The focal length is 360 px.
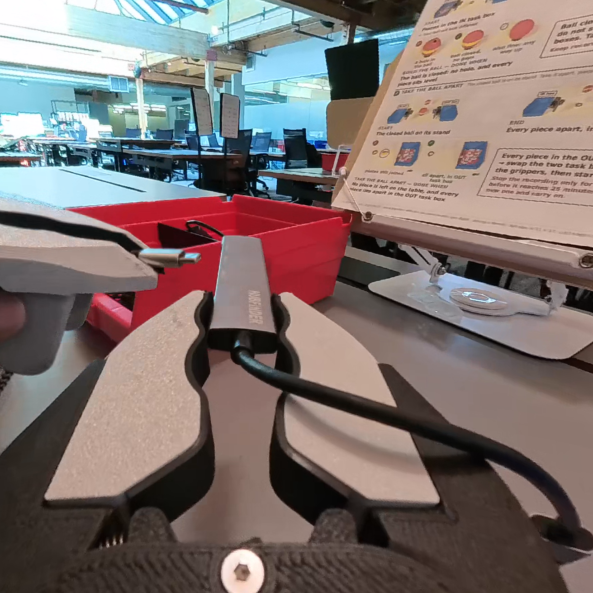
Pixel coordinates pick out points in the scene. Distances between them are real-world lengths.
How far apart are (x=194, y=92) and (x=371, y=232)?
2793 millimetres

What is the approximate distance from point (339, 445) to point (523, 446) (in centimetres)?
24.4

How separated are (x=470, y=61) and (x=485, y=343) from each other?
0.944ft

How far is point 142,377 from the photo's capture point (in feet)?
0.270

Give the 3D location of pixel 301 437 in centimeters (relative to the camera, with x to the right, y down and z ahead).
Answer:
(0.0, 2.9, 7.4)

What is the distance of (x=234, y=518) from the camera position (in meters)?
0.179

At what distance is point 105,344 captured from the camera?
1.029 feet

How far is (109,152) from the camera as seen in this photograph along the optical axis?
4.041 metres

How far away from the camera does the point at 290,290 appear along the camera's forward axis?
0.396 metres

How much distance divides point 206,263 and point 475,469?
245mm

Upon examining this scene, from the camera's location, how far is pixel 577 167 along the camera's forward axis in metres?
0.343

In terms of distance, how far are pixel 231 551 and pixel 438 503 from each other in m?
0.037

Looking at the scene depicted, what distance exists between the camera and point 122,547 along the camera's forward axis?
4.7cm

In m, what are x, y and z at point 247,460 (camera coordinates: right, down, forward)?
(-0.032, 0.100, 0.215)

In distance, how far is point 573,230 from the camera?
328 millimetres

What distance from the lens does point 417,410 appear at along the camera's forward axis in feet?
0.276

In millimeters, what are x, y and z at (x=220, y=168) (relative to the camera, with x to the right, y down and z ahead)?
(-787, -1245, 3563)

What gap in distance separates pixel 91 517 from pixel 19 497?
1.4 centimetres
